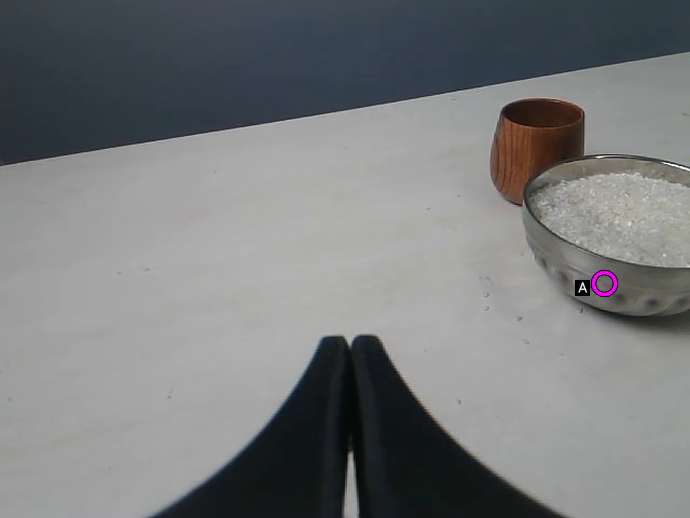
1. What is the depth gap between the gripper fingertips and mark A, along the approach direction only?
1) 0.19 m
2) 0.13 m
1)
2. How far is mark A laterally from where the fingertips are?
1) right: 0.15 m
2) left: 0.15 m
1)
